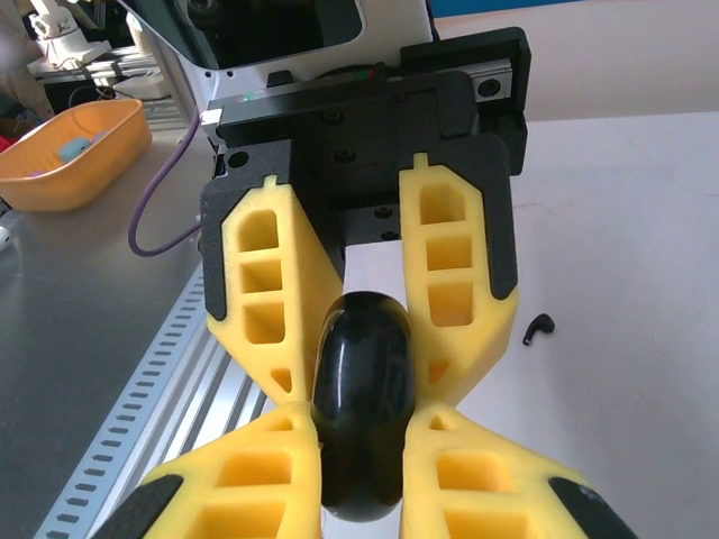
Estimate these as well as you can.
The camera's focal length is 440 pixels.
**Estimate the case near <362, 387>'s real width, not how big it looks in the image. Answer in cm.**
1.9 centimeters, roughly.

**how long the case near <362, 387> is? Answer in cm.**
About 4.4 centimeters.

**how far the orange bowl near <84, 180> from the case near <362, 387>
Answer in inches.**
About 26.2 inches apart.

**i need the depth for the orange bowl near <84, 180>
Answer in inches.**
Estimated at 24.0 inches.

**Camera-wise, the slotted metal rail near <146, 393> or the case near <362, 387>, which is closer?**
The case is the nearer one.

